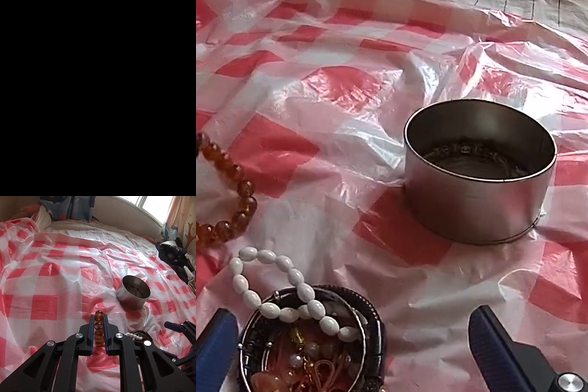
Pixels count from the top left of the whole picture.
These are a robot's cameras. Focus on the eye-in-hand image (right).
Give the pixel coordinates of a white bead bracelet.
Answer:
(282, 286)

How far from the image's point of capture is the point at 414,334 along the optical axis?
0.166 meters

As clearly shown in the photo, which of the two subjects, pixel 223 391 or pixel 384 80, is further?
pixel 384 80

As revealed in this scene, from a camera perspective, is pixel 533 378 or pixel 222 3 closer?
pixel 533 378

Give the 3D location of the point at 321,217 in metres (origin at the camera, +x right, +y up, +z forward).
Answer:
(-0.041, -0.012, 0.203)

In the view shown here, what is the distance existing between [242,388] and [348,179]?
14.4cm

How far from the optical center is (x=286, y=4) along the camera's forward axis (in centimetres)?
51.4

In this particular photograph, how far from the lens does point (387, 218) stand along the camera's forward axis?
0.716 feet

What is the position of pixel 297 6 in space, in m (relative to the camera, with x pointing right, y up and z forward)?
(-0.146, 0.313, 0.506)

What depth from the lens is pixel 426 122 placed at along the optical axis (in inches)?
9.71

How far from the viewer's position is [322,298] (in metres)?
0.167

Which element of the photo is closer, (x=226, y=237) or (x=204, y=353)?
(x=204, y=353)

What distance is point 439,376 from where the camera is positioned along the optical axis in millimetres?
147

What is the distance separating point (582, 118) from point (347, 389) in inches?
12.25

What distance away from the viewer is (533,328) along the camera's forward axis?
0.166 metres

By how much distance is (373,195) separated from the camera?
22.9 centimetres

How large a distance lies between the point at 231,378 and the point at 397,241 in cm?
11.8

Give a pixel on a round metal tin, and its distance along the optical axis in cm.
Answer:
[477, 195], 18.8 cm

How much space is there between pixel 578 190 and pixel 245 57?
0.339m
